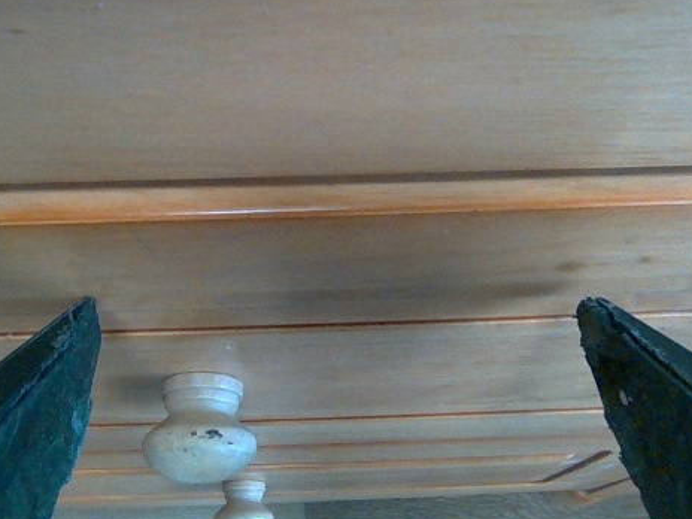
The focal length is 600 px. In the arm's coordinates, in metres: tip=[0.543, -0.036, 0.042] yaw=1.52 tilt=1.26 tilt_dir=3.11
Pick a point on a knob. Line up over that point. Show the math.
Knob: pixel (199, 425)
Spot straight below the gripper: (327, 310)
Gap right in the image ≈ -0.027 m
Gap up in the image ≈ -0.007 m
Image right, in the arm's axes = (cos(yaw), sin(yaw)) = (cos(1.52), sin(1.52)) = (0.051, 0.999)
Image up, in the arm's axes = (-sin(yaw), cos(yaw)) = (-0.999, 0.051)
Move = gap right * image right + gap up * image up = -0.027 * (0.051, 0.999) + (-0.007) * (-0.999, 0.051) = (0.006, -0.027) m
Goal = tip + move = (0.543, -0.036) + (0.006, -0.027) = (0.549, -0.063) m
Length of the move = sqrt(0.006^2 + (-0.027)^2) = 0.028 m
Already lined up (within 0.02 m)? 0.028 >= 0.02, so no
